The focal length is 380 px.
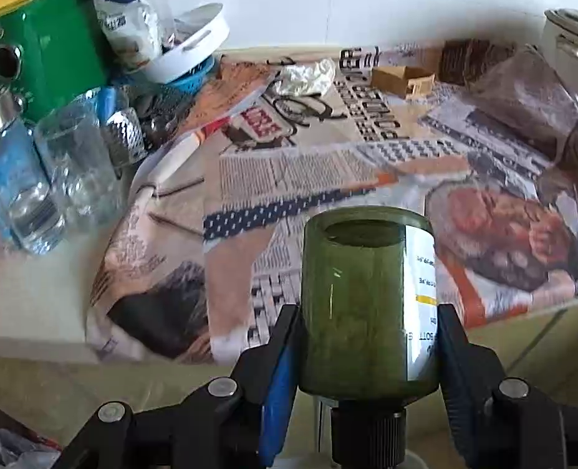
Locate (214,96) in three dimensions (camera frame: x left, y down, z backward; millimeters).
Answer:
(130, -222, -595)

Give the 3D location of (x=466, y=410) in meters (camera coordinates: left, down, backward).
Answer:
(-0.034, 0.037, -0.067)

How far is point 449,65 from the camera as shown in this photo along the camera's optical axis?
0.69 meters

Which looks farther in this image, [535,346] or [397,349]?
[535,346]

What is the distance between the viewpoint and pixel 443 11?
0.62m

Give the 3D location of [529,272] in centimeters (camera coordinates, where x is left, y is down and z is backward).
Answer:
(-25.1, 4.3, -34.7)

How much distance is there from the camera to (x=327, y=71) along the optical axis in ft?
1.97

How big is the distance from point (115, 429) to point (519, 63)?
748 mm

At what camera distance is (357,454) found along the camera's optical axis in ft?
0.29

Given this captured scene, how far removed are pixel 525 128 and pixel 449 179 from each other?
228mm

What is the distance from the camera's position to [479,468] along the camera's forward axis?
5.6cm

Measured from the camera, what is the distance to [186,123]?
0.51 metres

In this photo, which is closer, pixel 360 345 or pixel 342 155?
pixel 360 345

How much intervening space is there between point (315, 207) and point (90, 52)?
1.400ft

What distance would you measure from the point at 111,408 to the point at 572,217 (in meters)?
0.53

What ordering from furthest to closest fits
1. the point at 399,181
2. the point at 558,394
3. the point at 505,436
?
the point at 558,394, the point at 399,181, the point at 505,436

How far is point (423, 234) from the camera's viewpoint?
3.87 inches

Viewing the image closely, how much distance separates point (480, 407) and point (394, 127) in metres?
0.53

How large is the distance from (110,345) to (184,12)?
58.1cm

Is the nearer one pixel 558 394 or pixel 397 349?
pixel 397 349

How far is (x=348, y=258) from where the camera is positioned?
0.10 m

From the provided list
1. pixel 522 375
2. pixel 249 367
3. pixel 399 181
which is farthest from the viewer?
pixel 522 375

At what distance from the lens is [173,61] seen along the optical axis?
0.51 metres
